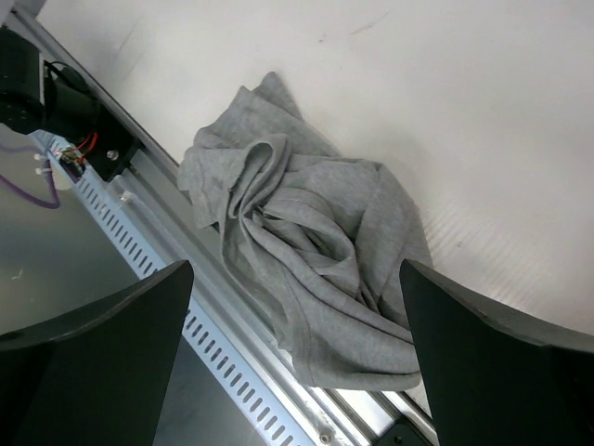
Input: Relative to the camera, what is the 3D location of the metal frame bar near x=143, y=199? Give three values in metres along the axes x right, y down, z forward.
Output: [-0.187, -0.034, 0.435]
